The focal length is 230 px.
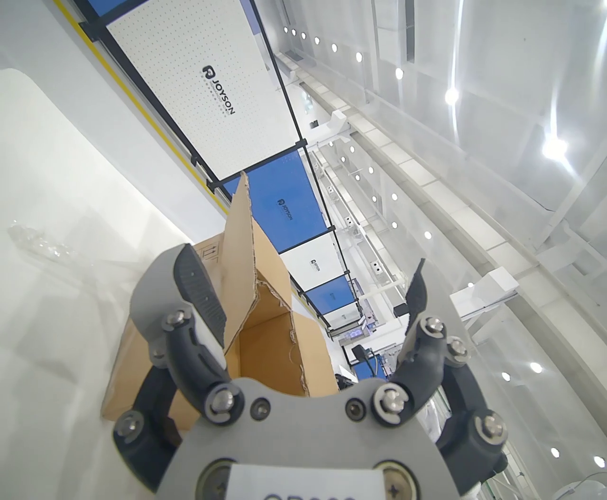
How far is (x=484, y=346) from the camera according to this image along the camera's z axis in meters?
8.036

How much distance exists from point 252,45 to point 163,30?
2.124 feet

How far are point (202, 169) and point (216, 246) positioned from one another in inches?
95.09

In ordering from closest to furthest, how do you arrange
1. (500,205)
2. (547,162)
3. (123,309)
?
(123,309), (547,162), (500,205)

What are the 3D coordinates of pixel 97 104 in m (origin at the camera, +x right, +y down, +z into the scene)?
(-1.301, -0.893, 1.283)

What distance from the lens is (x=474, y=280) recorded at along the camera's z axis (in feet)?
24.853

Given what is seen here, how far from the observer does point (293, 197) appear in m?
2.922

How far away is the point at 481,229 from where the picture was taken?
24.358ft

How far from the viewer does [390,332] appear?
7.341 metres

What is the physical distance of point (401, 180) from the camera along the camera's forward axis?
9883 mm

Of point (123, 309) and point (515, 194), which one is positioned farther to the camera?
point (515, 194)

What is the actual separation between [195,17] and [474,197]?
933.2 centimetres

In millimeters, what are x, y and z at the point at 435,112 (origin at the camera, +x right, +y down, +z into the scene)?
(4635, -5098, 8133)

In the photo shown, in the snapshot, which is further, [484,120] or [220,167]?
[484,120]

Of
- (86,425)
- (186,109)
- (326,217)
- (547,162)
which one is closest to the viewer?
(86,425)

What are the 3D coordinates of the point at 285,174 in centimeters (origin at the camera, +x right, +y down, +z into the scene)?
(-28.2, -89.8, 265.2)

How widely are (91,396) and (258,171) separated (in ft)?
8.366

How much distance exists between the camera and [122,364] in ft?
0.905

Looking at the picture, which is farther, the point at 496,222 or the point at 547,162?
the point at 496,222

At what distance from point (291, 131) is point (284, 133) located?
76 mm

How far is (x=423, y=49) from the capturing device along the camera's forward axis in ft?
24.321

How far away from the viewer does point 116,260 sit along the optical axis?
0.352 m

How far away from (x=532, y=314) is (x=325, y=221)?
7250 mm
